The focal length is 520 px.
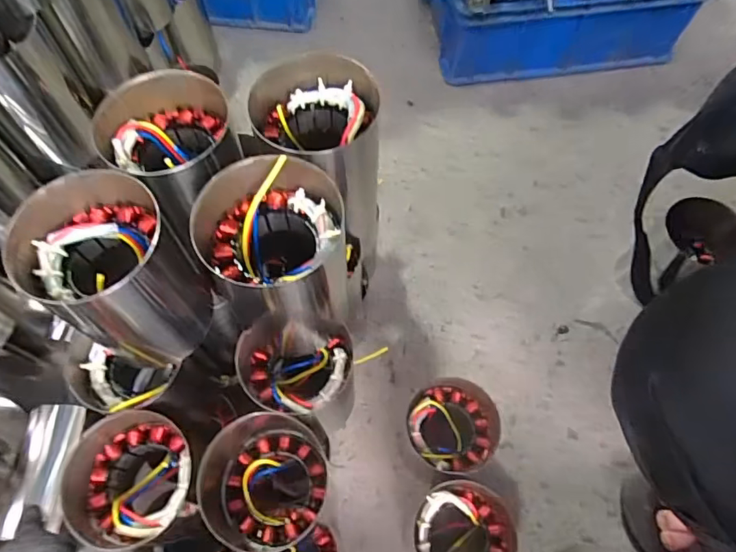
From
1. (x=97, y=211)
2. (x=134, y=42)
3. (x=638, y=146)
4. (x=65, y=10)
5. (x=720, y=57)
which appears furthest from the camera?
(x=720, y=57)

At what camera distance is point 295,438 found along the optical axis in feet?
1.439

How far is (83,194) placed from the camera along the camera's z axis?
0.332 m

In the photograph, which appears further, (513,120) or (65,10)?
(513,120)

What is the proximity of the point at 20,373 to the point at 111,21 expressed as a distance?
17.56 inches

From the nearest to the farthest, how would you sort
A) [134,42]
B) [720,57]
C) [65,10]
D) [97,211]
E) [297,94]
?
[97,211]
[297,94]
[65,10]
[134,42]
[720,57]

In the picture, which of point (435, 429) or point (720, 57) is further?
point (720, 57)

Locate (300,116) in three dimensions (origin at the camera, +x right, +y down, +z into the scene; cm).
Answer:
(-5.3, -12.5, 39.7)

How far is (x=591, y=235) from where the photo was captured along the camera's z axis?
2.508 ft

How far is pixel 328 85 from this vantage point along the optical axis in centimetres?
38.8

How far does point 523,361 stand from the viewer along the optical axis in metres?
0.666

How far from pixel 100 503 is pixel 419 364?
39.2 centimetres

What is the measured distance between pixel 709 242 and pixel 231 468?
599mm

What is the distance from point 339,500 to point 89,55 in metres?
0.610

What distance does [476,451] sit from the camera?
1.750ft

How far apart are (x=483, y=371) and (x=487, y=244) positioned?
19.2 cm

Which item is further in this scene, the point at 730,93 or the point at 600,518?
the point at 600,518

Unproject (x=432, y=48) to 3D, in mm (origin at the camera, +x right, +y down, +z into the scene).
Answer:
(116, -417, 941)

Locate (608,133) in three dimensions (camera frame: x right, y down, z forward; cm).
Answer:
(38.3, -22.7, 83.8)

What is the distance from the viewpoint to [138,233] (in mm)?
345

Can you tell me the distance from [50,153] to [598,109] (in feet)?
2.676

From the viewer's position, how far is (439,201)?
0.780m

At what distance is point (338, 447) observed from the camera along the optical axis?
0.619 meters
